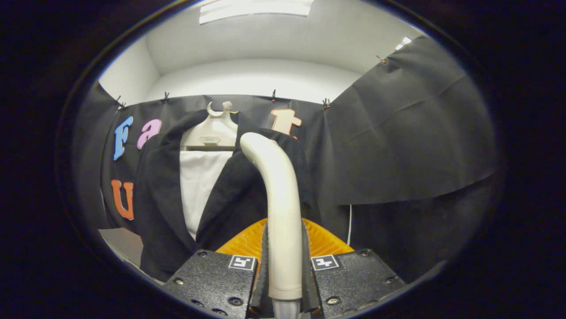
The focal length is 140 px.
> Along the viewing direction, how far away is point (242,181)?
0.204m
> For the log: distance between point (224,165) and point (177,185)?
0.098m
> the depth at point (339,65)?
1.205m
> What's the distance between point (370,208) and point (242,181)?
0.691m
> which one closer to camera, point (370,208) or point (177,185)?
Point (177,185)
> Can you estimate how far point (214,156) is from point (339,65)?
1.778m
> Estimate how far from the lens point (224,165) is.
0.227m
